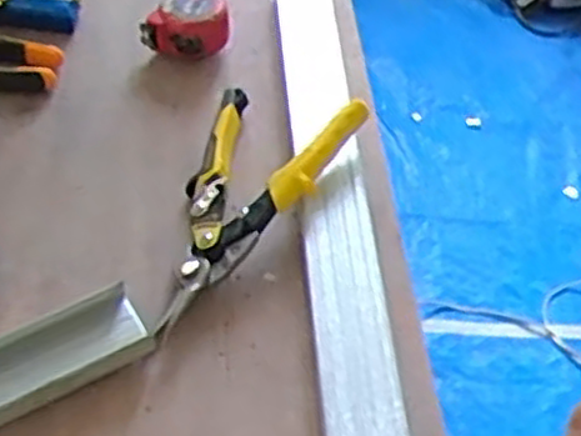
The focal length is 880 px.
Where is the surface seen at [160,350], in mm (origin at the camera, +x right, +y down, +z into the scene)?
(-85, 86, 573)

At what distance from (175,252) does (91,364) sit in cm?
12.9

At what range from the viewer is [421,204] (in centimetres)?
174.2

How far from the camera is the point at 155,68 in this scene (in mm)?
783

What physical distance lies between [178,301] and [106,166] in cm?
15.3

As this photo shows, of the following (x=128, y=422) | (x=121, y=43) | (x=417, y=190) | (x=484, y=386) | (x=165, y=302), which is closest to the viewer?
(x=128, y=422)

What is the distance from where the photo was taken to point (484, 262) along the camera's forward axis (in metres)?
1.64

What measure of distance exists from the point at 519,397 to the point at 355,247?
91.8 centimetres

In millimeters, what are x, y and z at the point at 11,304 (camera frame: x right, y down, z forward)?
(-192, 60, 597)

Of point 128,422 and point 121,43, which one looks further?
point 121,43

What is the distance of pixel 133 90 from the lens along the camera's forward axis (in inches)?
29.62

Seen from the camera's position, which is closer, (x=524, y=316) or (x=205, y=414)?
(x=205, y=414)

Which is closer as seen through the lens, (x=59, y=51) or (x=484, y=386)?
(x=59, y=51)

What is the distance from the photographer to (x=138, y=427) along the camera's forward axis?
0.54 metres

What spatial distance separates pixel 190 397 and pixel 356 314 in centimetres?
12.1

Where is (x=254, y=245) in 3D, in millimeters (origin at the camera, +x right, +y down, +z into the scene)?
(-26, 19, 619)

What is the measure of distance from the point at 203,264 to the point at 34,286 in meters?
0.12

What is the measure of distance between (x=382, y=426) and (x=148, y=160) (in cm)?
28.5

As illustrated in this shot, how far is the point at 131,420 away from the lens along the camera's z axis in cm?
54.7

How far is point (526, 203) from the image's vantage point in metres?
1.74

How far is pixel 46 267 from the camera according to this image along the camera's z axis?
0.62 metres

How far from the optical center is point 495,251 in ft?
5.46

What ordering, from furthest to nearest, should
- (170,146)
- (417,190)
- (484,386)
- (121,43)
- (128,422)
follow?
(417,190)
(484,386)
(121,43)
(170,146)
(128,422)
